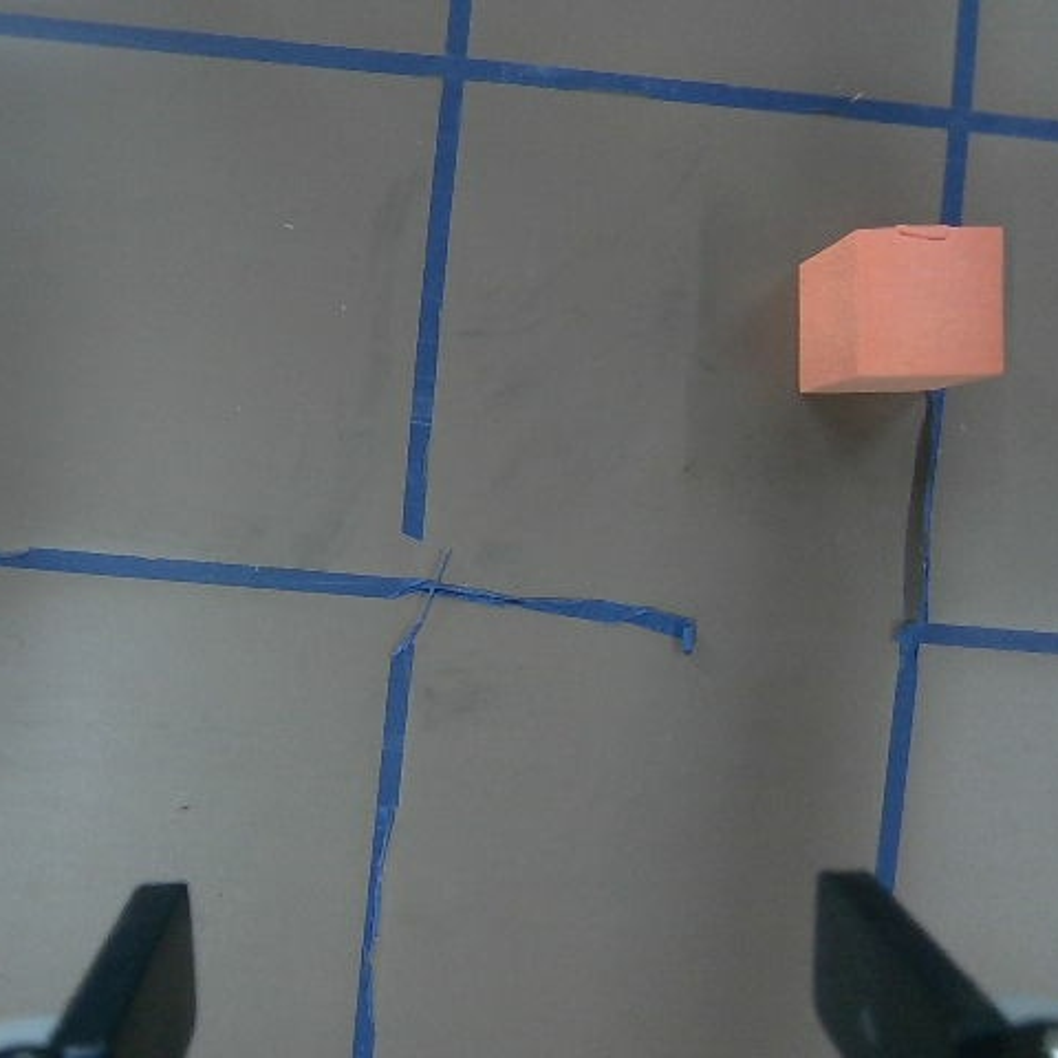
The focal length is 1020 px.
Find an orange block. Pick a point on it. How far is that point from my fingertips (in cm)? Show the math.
Where the fingertips would meet: at (497, 900), depth: about 16.0 cm
Orange block: at (898, 303), depth: about 41.2 cm
Forward = object depth - fingertip depth = 41.2 - 16.0 = 25.2 cm
Right of the fingertips: about 18.1 cm
Down from the fingertips: about -15.0 cm
Straight-line distance = sqrt(forward^2 + right^2 + down^2) = sqrt(25.2^2 + 18.1^2 + (-15.0)^2) = 34.5 cm
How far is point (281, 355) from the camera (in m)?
0.464
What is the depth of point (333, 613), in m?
0.469
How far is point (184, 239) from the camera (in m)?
0.460
